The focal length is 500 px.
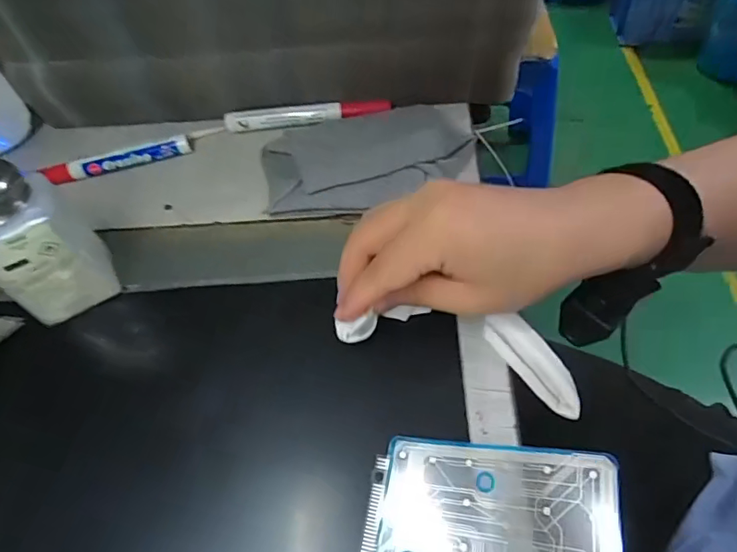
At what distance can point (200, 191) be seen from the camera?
54.7cm

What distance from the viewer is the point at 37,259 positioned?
29.4 centimetres

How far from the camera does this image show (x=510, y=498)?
228mm

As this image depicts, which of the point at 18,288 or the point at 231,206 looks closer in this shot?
the point at 18,288

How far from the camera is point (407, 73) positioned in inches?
15.72

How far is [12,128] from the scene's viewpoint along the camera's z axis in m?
0.447

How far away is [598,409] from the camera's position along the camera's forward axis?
46.0 centimetres

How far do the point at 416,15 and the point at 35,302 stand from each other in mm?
314

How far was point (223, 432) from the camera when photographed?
44.3 centimetres

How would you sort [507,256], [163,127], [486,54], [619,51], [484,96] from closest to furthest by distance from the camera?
[507,256] < [486,54] < [484,96] < [163,127] < [619,51]

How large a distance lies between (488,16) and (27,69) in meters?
0.370

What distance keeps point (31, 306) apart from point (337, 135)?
24.3cm

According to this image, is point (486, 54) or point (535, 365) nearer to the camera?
point (535, 365)

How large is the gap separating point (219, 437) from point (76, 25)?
1.141 ft

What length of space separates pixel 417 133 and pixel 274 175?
117 millimetres

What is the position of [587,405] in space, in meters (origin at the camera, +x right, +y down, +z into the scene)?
(0.202, 0.119, 0.462)

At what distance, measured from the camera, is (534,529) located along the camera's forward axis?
0.710 ft

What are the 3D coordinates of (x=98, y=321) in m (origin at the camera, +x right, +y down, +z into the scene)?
(-0.194, 0.033, 0.359)

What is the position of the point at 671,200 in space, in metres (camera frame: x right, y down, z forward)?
(0.162, -0.040, 0.269)

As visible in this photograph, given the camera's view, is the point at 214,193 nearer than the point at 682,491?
No

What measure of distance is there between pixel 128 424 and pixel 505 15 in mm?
429

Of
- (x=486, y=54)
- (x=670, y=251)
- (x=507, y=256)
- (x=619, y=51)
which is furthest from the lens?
(x=619, y=51)

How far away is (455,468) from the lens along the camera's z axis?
24.8 cm
